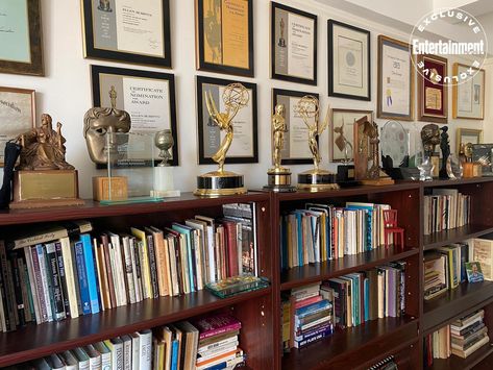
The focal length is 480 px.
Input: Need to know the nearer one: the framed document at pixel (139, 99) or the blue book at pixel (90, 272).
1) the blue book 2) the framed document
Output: 1) the blue book
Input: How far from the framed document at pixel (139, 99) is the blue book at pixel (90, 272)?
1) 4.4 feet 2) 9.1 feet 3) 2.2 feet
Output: 3) 2.2 feet
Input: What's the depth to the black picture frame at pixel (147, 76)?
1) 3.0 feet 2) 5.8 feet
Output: 2) 5.8 feet
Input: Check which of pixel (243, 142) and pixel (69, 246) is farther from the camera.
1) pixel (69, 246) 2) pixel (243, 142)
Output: 2) pixel (243, 142)
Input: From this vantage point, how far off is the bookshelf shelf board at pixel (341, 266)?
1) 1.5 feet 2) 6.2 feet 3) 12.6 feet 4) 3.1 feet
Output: 2) 6.2 feet
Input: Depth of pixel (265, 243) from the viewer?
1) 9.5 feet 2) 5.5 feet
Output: 2) 5.5 feet
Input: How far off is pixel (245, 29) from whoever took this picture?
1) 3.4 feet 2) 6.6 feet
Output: 2) 6.6 feet
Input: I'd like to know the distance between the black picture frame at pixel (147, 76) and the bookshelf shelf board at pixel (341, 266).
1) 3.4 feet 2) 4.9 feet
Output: 1) 3.4 feet
